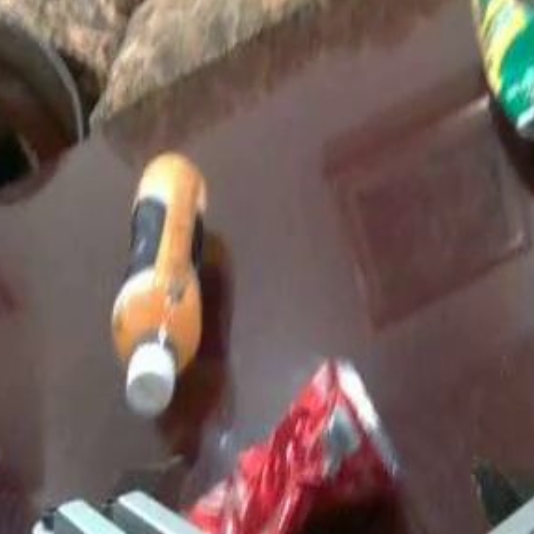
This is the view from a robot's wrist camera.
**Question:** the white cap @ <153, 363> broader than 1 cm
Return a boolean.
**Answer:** true

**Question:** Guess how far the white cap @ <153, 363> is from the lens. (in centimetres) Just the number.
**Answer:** 38.1

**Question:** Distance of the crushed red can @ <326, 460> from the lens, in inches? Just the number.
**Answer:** 11.1

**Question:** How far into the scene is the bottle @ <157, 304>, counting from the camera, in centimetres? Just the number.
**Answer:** 40.1

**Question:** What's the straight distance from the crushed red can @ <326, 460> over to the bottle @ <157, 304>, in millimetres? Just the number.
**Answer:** 168

